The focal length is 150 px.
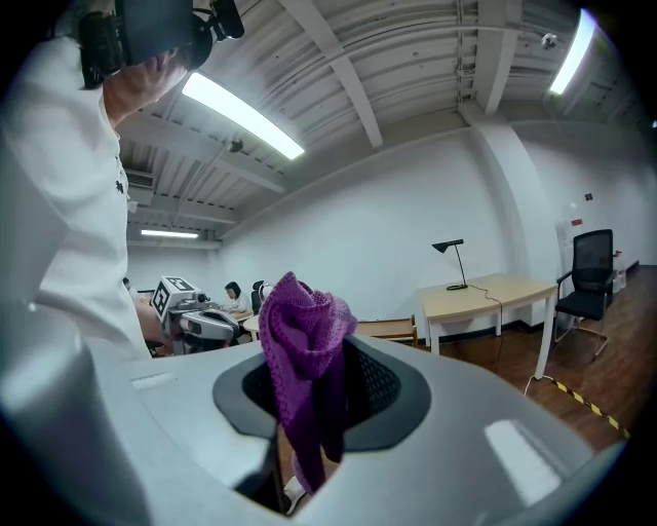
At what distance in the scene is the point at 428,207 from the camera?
59.26 inches

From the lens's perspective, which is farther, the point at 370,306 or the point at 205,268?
the point at 205,268

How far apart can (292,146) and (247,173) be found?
82.3 centimetres

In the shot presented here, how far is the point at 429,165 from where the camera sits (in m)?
1.468

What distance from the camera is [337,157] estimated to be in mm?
1879

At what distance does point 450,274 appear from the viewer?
55.18 inches

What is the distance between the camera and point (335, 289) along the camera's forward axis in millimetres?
2032

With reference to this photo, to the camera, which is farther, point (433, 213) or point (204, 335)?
point (433, 213)

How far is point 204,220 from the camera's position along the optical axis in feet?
9.156

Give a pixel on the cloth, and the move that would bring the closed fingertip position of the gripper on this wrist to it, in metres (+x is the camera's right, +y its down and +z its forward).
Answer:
(303, 360), offset (-0.008, 0.004, -0.028)

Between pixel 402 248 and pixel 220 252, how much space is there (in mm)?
3872

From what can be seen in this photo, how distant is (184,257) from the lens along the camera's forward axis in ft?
8.918

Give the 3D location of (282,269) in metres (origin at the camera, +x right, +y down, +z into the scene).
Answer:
(-0.736, 0.160, 2.412)

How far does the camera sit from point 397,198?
1658mm

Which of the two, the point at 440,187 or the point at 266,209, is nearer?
the point at 440,187

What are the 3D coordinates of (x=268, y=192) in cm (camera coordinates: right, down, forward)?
(-103.5, -114.8, 243.4)

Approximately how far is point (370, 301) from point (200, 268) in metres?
3.701

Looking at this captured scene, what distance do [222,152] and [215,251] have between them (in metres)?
2.804
